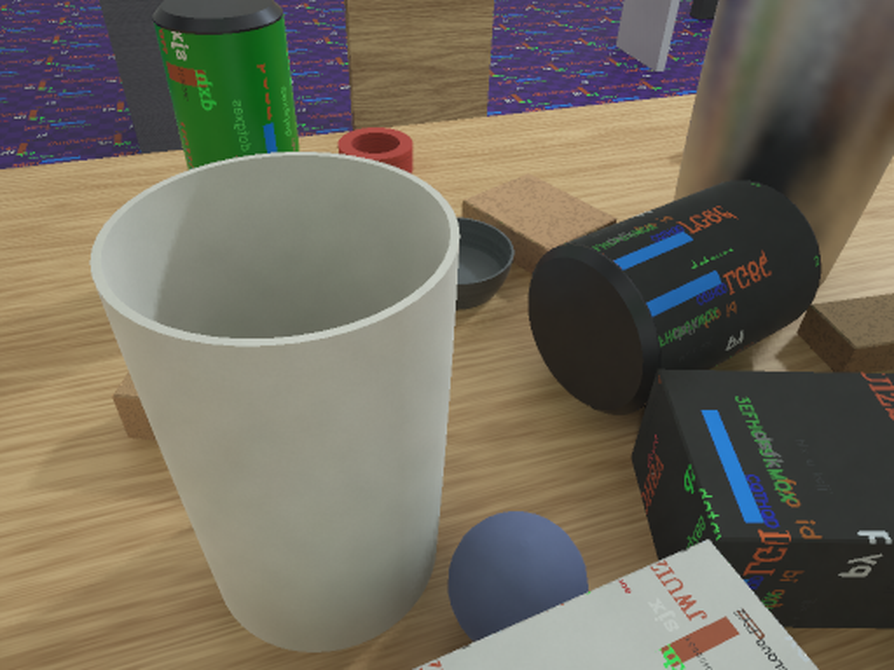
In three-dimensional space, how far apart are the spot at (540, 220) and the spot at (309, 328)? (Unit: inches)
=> 7.4 in.
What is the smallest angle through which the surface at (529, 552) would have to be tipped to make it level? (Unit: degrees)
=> 8 degrees.
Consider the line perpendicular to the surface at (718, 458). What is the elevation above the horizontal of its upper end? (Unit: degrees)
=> 90 degrees.
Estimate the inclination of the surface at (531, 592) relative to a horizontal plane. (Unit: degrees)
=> 37 degrees.
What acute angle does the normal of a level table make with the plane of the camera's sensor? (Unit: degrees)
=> 40 degrees.
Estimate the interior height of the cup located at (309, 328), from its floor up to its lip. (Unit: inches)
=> 5.0 in.
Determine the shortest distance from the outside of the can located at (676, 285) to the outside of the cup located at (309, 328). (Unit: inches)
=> 3.2 in.
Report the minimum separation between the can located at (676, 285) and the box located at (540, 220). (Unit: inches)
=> 1.4 in.
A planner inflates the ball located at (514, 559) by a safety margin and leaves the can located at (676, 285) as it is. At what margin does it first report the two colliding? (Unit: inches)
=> 2.7 in.
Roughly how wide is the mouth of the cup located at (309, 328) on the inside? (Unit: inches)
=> 3.1 in.
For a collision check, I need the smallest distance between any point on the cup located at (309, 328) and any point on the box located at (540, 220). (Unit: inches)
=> 5.8 in.
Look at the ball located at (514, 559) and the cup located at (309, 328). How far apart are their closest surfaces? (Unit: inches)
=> 0.3 in.
